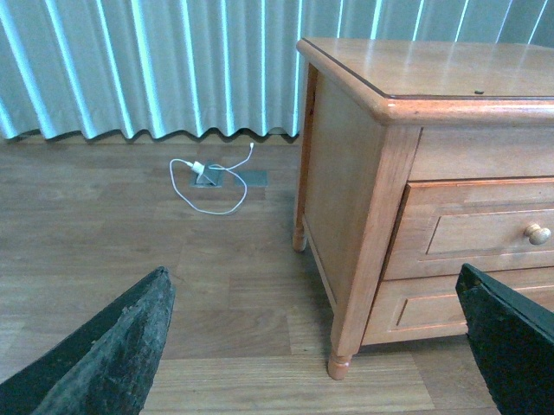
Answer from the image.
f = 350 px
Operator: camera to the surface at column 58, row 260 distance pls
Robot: about 0.894 m
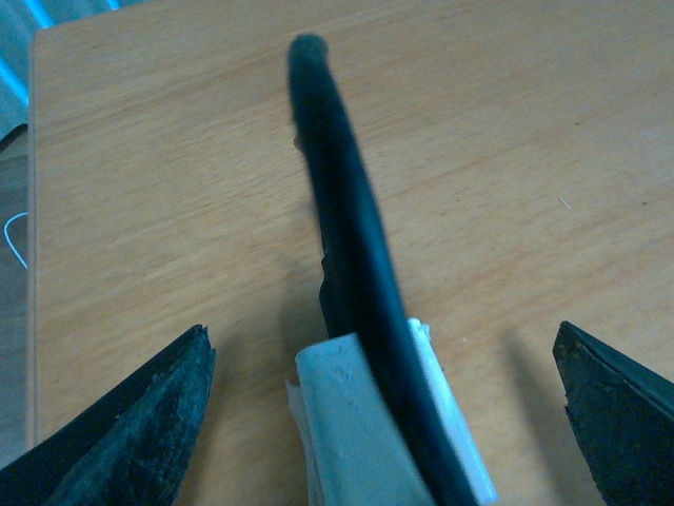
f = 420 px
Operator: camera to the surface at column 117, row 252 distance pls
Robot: about 0.166 m
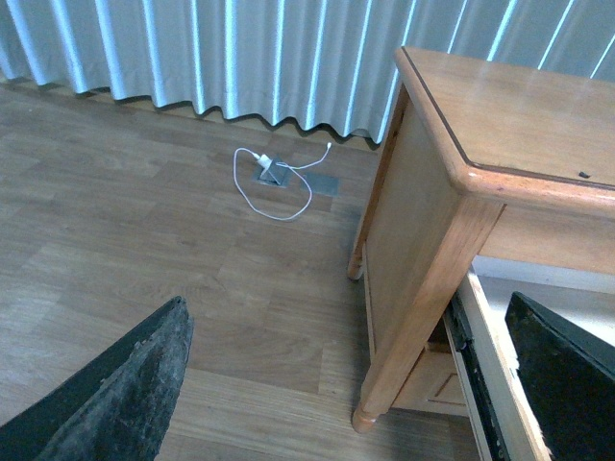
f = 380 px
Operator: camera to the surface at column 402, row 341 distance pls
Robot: about 0.459 m
